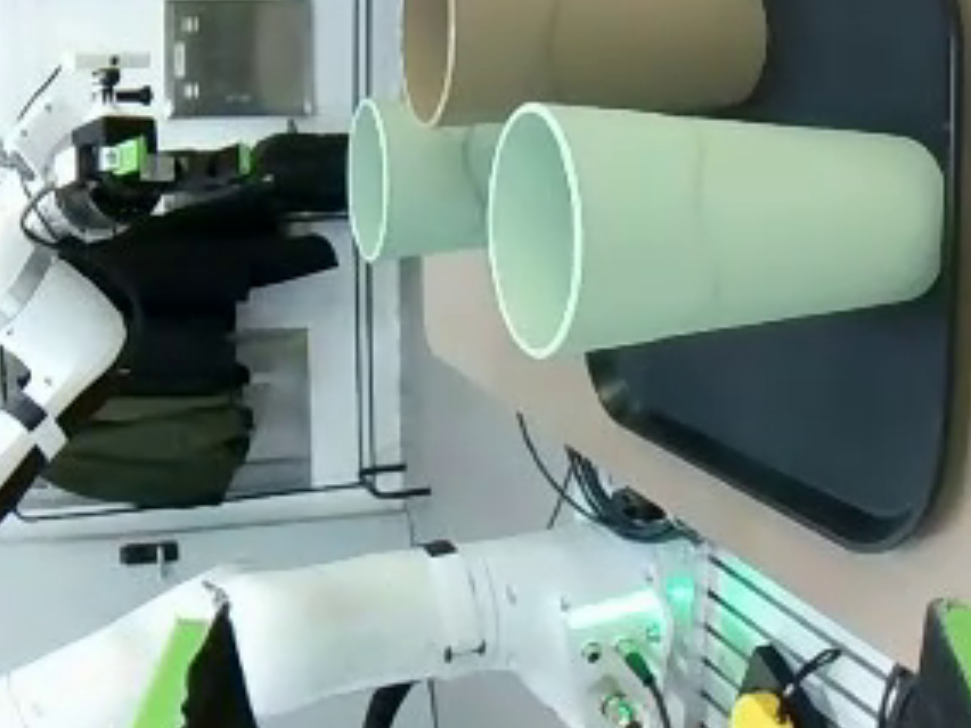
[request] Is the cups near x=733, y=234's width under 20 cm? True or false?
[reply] True
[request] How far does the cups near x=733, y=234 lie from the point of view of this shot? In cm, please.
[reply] 41 cm
